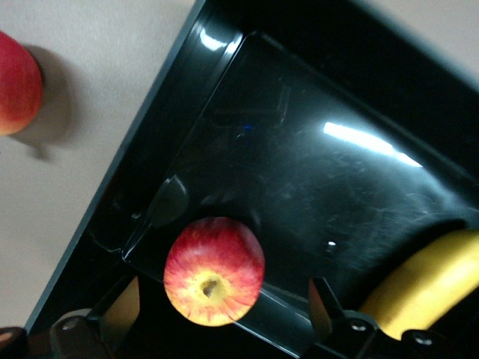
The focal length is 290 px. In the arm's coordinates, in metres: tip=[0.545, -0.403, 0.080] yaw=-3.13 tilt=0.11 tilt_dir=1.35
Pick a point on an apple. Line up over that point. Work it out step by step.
Apple: pixel (214, 271)
Going straight down, the gripper lands at: (226, 275)
Gap right in the image ≈ -0.007 m
Gap up in the image ≈ 0.003 m
Image right, in the arm's axes = (cos(yaw), sin(yaw)) = (cos(-3.13), sin(-3.13)) = (-1.000, -0.012)
Image up, in the arm's axes = (-sin(yaw), cos(yaw)) = (0.012, -1.000)
Move = gap right × image right + gap up × image up = -0.007 × (-1.000, -0.012) + 0.003 × (0.012, -1.000) = (0.007, -0.003) m
New position = tip + move = (0.545, -0.403) + (0.007, -0.003) = (0.552, -0.406) m
Length of the move = √(0.007² + (-0.003)²) = 0.008 m
Lined up to begin with (within 0.02 m)? 0.008 < 0.02, so yes
